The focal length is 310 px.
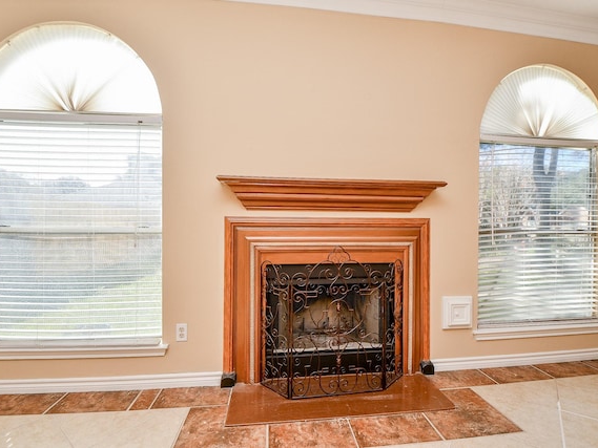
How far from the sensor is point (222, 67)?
2012 mm

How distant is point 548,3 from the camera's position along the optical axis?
7.07 ft

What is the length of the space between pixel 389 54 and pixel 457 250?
149cm

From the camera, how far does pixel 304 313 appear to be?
7.20ft

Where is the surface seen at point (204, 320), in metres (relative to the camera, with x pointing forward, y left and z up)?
(2.04, 0.62, -0.64)

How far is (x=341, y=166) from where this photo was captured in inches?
83.1

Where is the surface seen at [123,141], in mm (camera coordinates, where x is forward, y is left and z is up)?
(2023, 1145, 542)

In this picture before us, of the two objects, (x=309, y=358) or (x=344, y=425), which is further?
(x=309, y=358)

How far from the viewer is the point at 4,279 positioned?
199cm

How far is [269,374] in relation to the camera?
2.07m

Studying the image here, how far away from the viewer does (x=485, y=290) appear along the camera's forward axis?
2324 millimetres

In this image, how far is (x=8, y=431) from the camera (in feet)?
5.23

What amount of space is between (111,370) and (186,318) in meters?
0.56

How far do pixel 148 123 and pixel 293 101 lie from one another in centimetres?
95

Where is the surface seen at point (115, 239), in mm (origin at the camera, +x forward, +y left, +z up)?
(2034, 1206, -104)

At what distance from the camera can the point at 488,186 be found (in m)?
2.30

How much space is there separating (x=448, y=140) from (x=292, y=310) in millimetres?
1642

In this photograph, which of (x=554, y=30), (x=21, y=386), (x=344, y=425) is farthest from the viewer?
(x=554, y=30)

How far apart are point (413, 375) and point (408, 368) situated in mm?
50

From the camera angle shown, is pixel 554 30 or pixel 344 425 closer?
pixel 344 425

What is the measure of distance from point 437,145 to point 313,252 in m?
1.19

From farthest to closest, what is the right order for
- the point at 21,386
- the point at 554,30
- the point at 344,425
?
the point at 554,30 → the point at 21,386 → the point at 344,425
